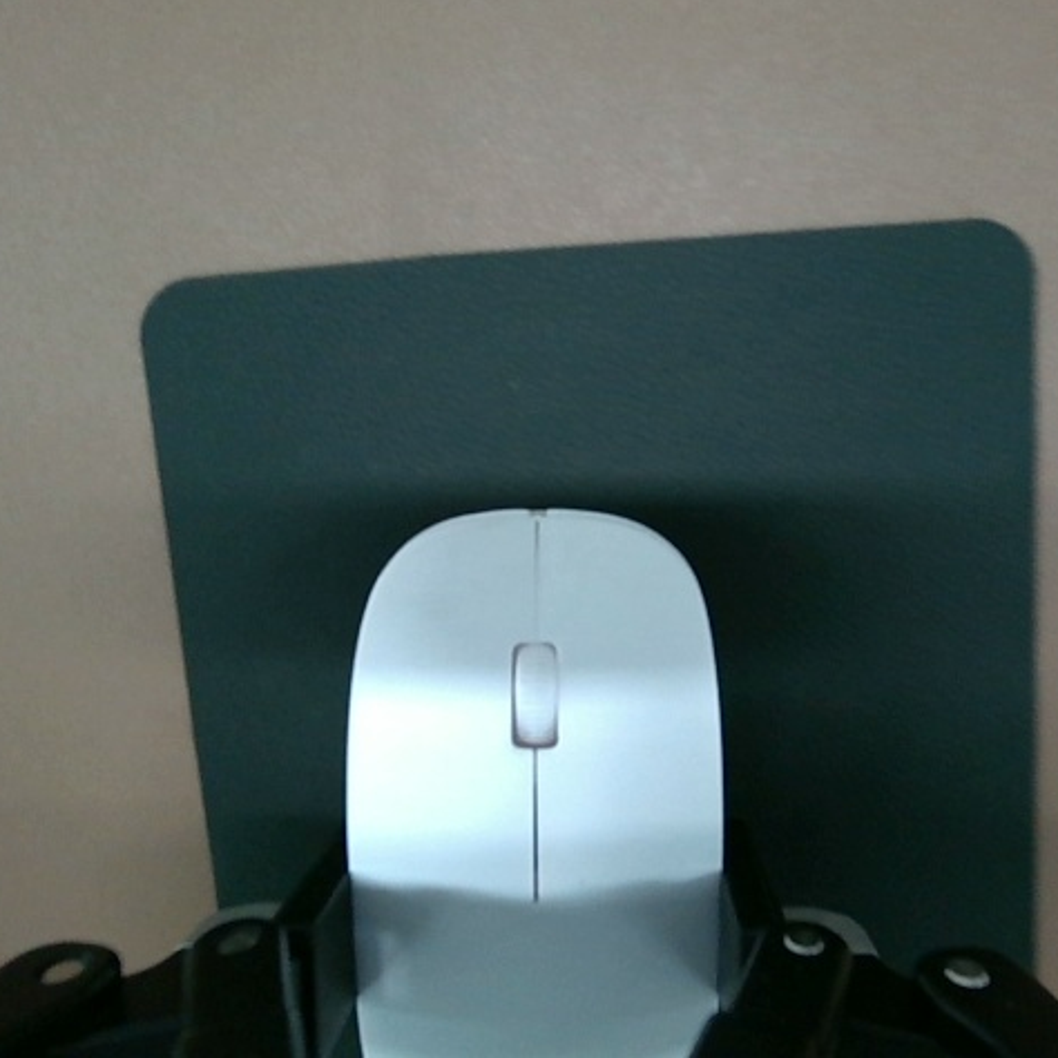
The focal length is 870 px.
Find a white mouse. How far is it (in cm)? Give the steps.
Location: (534, 701)
Opposite edges: (349, 783), (719, 783)
Apparent span = 719 - 349 = 370 px
True span: about 5.7 cm
Distance = focal length * true span / apparent span = 870 * 5.7 / 370 = 13.4 cm
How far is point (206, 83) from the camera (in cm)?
15.4
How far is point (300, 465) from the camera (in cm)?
16.2
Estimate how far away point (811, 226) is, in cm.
15.6
